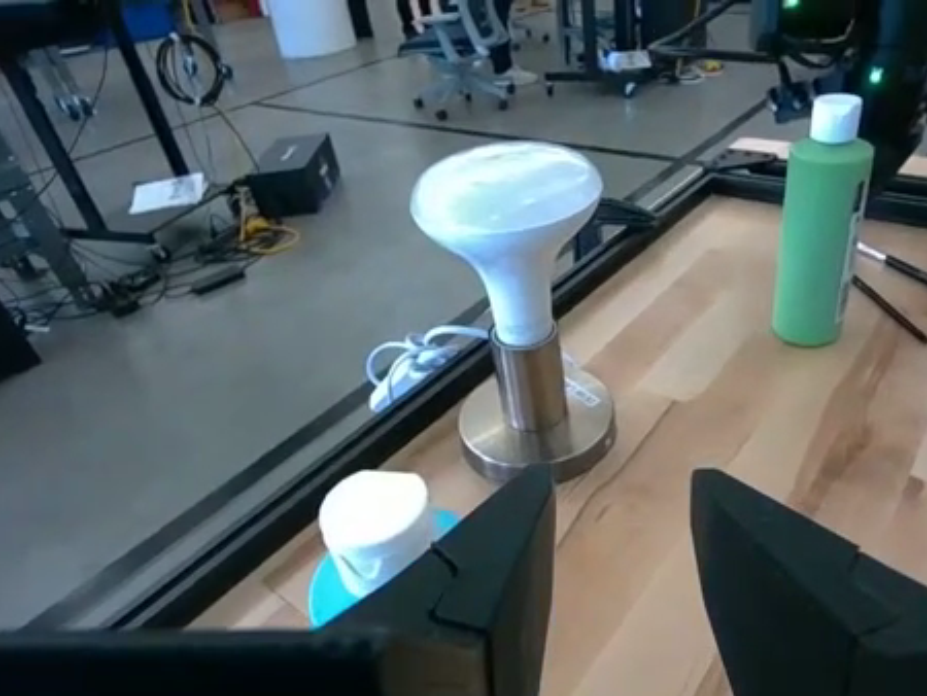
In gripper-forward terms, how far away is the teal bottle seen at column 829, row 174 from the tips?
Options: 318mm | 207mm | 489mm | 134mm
318mm
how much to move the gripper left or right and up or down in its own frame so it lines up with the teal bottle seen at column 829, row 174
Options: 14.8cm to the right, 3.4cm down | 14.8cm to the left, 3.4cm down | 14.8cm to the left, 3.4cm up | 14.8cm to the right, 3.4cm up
14.8cm to the right, 3.4cm up
